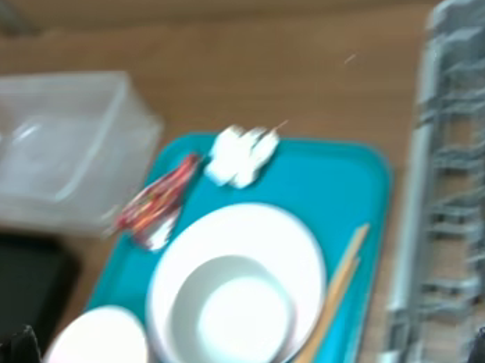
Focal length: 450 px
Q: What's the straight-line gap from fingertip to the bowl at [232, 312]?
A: approx. 14.8 inches
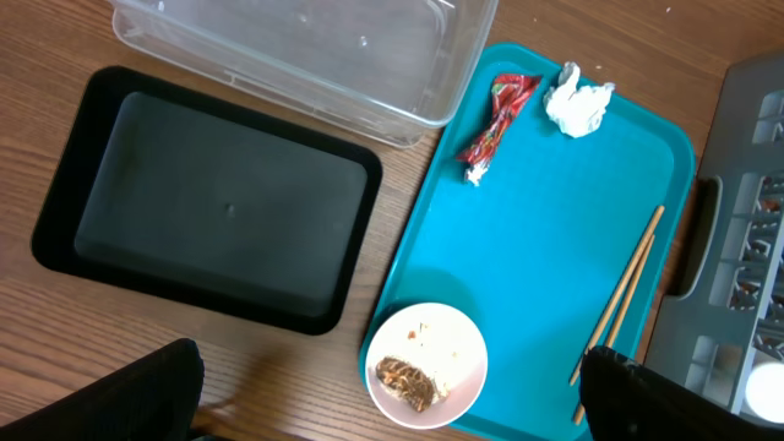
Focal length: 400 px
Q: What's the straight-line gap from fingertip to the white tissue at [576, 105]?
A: approx. 16.5 inches
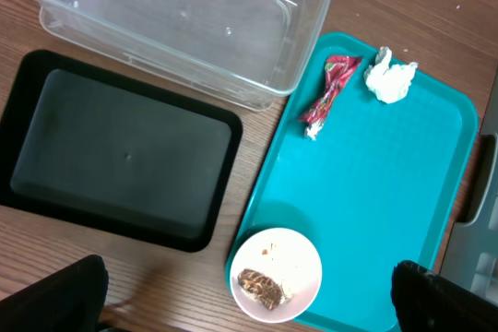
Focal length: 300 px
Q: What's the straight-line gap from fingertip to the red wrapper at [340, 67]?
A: approx. 15.5 inches
